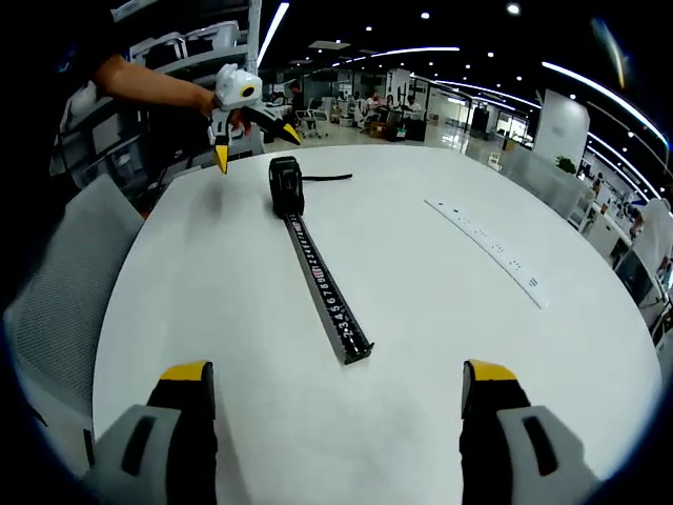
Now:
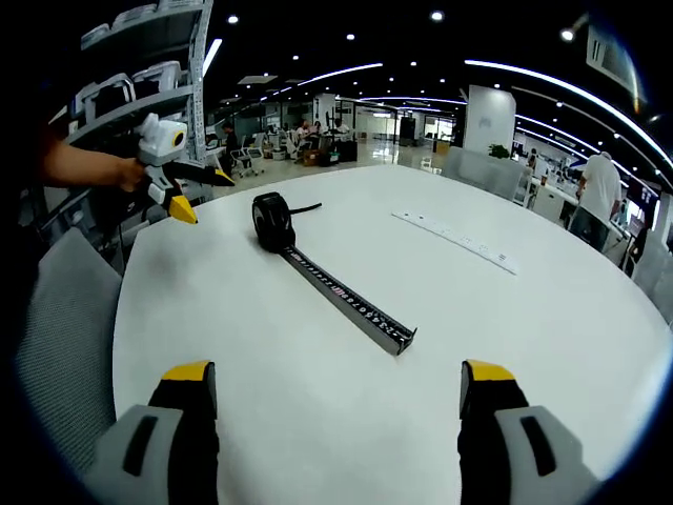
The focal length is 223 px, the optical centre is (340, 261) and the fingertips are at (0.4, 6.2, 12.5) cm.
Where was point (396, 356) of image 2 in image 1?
[344, 365]
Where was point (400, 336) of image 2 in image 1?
[355, 344]
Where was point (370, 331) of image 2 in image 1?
[328, 329]
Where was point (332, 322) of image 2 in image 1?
[302, 304]
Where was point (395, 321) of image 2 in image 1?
[358, 325]
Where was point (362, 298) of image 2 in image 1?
[337, 287]
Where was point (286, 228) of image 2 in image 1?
[297, 195]
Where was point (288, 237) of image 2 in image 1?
[297, 204]
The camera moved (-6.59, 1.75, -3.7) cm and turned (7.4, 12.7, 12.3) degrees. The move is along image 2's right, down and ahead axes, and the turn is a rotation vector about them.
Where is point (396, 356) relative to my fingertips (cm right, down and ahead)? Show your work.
Match in image 1: (344, 365)
Lens distortion: small
With the camera's turn undone = (344, 365) rotated by (-7.4, -12.7, -12.3) degrees = (320, 406)
Disparity in x = 320 − 396 = -76 px
Pixels from centre = 320 − 340 = -20 px
Depth = (focal length × move right − pixels from centre × move ahead) / disparity = (223 × (-6.59) − (-20) × (-3.7)) / (-76) = (-1469.57 − 74) / (-76) = -1543.57 / (-76) = 20.3 cm
Right of the camera ≈ 5.6 cm
Down from the camera ≈ 9.5 cm
From the fingertips = (right, down, depth) − fingertips = (5.6, 9.5, 20.3) − (0.4, 6.2, 12.5) = (5.2, 3.3, 7.8) cm
Is that point where the fingertips would close? no
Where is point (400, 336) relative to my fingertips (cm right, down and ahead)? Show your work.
Match in image 1: (355, 344)
Lens distortion: small
With the camera's turn undone = (355, 344) rotated by (-7.4, -12.7, -12.3) degrees = (327, 379)
Disparity in x = 327 − 400 = -73 px
Pixels from centre = 327 − 340 = -13 px
Depth = (focal length × move right − pixels from centre × move ahead) / disparity = (223 × (-6.59) − (-13) × (-3.7)) / (-73) = (-1469.57 − 48.1) / (-73) = -1517.67 / (-73) = 20.8 cm
Right of the camera ≈ 5.9 cm
Down from the camera ≈ 7.5 cm
From the fingertips = (right, down, depth) − fingertips = (5.9, 7.5, 20.8) − (0.4, 6.2, 12.5) = (5.5, 1.3, 8.3) cm
Is that point where the fingertips would close? no
